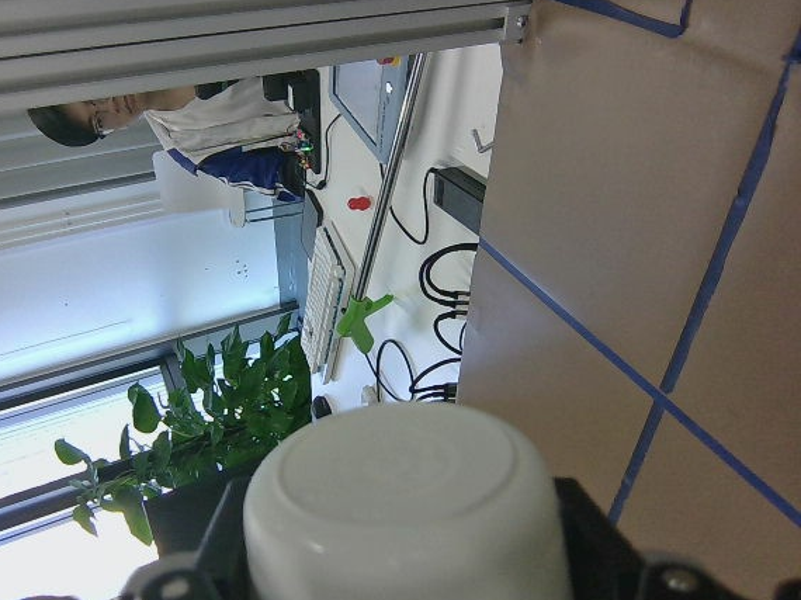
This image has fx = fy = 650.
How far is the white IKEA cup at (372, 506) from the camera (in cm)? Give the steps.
Actual size: about 5.5 cm
Edges: (245, 506), (557, 506)
Size in the image = 557 - 245 = 312 px
Depth = focal length * actual size / size in the image = 650 * 5.5 / 312 = 11.5 cm
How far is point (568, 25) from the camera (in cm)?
47.7
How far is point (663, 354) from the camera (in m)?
0.473
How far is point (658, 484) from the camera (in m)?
0.512
